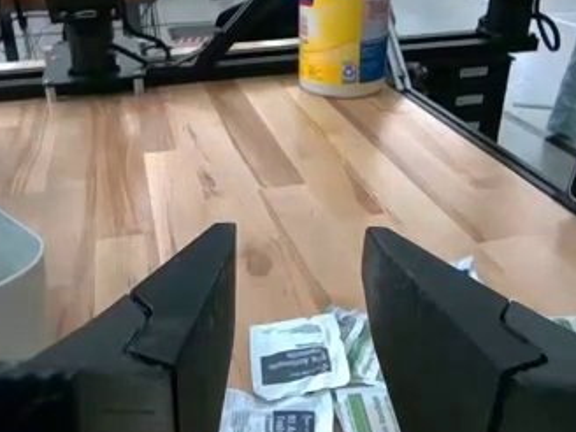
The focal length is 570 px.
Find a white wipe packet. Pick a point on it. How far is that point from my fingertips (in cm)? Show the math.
Where the fingertips would meet: at (310, 264), depth ≈ 11.0 cm
White wipe packet: at (297, 352), depth ≈ 29.8 cm
Ahead = object depth - fingertip depth = 29.8 - 11.0 = 18.8 cm
Right of the fingertips ≈ 1.1 cm
Down from the fingertips ≈ 7.9 cm
Total distance = √(ahead² + right² + down²) = √(18.8² + 1.1² + 7.9²) = 20.4 cm
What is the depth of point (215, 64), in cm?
72.3
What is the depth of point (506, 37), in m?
0.820
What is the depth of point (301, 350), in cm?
29.7
